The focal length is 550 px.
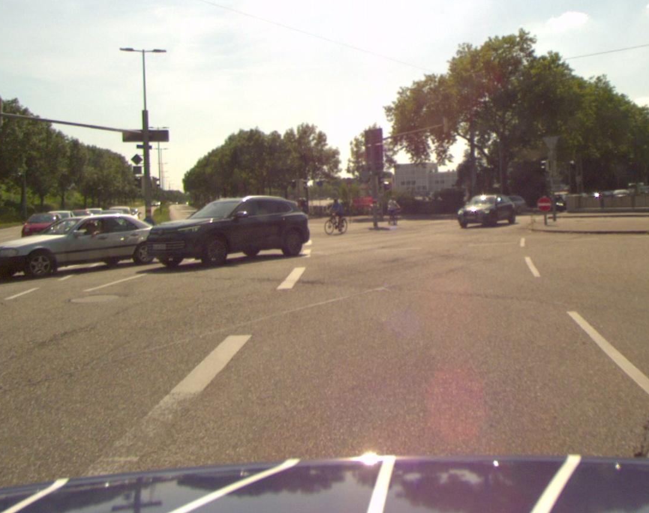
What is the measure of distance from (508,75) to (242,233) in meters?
49.4

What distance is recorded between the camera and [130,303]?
922cm

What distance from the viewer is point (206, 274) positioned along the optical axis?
1274 centimetres

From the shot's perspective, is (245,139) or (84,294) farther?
(245,139)

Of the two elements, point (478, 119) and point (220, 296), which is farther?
point (478, 119)

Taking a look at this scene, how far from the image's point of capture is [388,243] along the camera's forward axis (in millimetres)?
19577

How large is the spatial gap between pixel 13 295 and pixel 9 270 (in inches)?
73.1

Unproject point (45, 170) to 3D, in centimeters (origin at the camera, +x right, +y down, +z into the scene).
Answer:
(-3406, -1117, 7233)

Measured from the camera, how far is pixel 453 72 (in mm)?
48842

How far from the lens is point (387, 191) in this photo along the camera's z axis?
51.0m

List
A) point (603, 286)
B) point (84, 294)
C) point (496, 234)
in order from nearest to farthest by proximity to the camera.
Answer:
point (603, 286) → point (84, 294) → point (496, 234)

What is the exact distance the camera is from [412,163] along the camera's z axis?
165 ft

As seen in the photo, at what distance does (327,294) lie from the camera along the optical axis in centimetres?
898

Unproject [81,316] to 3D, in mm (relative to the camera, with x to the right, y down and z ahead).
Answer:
(-3304, 781, 8318)

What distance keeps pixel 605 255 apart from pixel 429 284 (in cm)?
636

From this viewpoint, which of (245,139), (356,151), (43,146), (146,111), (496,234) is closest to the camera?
(496,234)

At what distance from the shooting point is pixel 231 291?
32.2ft

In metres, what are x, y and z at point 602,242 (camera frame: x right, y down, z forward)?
(9.12, -0.45, 16.83)

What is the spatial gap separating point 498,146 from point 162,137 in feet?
126

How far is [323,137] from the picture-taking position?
5721 cm

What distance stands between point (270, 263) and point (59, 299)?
17.8 feet

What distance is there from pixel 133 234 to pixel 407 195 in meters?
38.4

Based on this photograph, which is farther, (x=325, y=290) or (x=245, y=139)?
(x=245, y=139)
